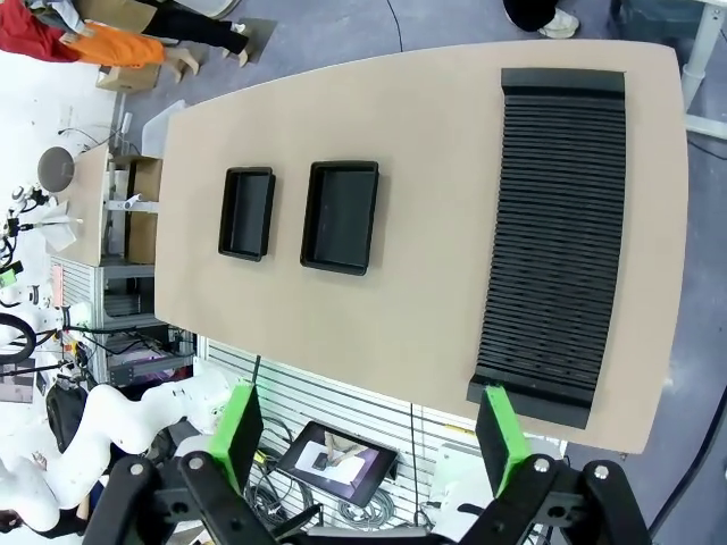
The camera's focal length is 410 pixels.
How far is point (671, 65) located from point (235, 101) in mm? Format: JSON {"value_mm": 885}
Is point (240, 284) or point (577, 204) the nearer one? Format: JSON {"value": "point (577, 204)"}
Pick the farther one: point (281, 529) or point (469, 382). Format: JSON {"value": "point (281, 529)"}
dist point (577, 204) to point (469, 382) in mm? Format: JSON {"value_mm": 288}
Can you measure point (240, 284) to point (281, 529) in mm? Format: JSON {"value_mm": 568}
